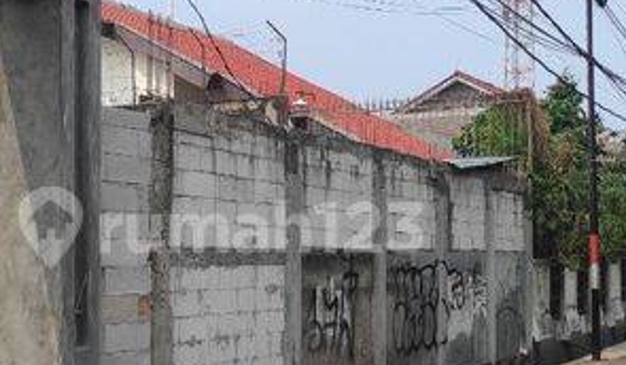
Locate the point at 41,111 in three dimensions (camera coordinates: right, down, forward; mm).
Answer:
(-1952, -512, 8564)

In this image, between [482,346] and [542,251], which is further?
[542,251]

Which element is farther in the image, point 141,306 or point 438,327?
point 438,327

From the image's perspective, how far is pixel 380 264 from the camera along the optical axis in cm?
1430

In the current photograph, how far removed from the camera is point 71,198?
28.0ft

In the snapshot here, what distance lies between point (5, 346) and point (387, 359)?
6.64m

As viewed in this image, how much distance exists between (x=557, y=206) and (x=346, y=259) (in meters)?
10.5

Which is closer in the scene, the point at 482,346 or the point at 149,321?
the point at 149,321

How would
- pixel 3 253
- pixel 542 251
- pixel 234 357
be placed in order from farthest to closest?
pixel 542 251
pixel 234 357
pixel 3 253

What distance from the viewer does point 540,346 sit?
21653 mm

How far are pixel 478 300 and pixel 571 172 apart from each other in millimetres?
6505

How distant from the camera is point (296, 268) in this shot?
1205cm

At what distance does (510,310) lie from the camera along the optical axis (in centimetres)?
1998

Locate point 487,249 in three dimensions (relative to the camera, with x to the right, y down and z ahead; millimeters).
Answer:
(2681, 1042, 18908)

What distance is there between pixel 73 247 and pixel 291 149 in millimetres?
3931

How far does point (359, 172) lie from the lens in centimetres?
1382

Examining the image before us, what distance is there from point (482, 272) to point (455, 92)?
93.0 feet

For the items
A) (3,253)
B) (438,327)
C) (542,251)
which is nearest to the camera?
(3,253)

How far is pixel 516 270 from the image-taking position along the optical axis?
20579 millimetres

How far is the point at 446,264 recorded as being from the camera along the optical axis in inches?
665

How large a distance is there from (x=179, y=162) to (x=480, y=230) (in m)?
9.36

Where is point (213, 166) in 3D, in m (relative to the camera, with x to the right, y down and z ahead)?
(-0.88, -0.14, 10.55)

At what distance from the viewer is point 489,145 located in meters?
22.9
